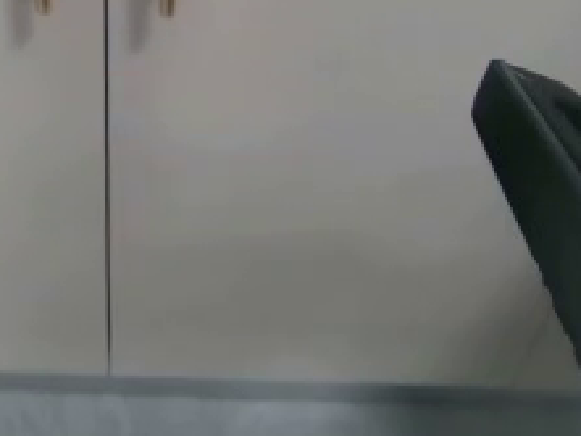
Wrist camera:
Which lies at a shorter distance from the camera: the surface at (32, 153) or the surface at (201, 395)?
The surface at (32, 153).
Which lies at a shorter distance from the camera: the surface at (145, 387) or the surface at (419, 324)?
The surface at (419, 324).
Which lies at a shorter distance from the camera: the surface at (46, 371) or the surface at (287, 182)?
The surface at (287, 182).
For this image, determine the depth of the surface at (38, 363). (Unit: m) No need to be exact.
0.86 m.
